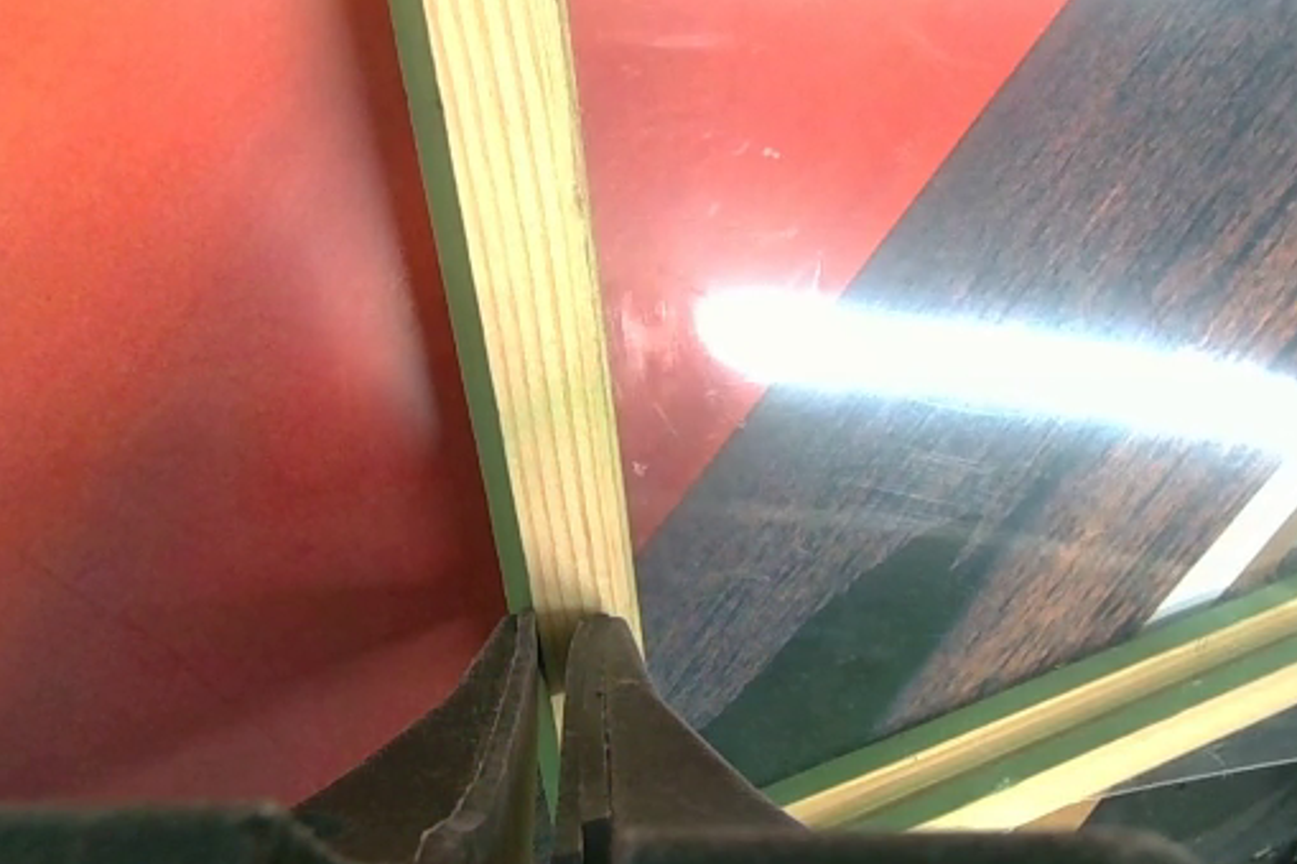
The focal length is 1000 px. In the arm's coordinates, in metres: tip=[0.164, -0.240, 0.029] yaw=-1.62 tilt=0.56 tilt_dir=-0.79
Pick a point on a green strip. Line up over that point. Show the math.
Green strip: pixel (1209, 620)
Spot straight below the gripper: (526, 584)
Error right in the image ≈ 0.175 m
Error up in the image ≈ -0.050 m
Image right, in the arm's axes = (cos(yaw), sin(yaw)) = (cos(-1.62), sin(-1.62)) = (-0.049, -0.999)
Image up, in the arm's axes = (-sin(yaw), cos(yaw)) = (0.999, -0.049)
Move = error right × image right + error up × image up = 0.175 × (-0.049, -0.999) + (-0.050) × (0.999, -0.049) = (-0.059, -0.172) m
Target = tip + move = (0.164, -0.240) + (-0.059, -0.172) = (0.105, -0.412) m
Length of the move = √((-0.059)² + (-0.172)²) = 0.182 m
Lined up already (within 0.02 m)? 0.182 ≥ 0.02, so no
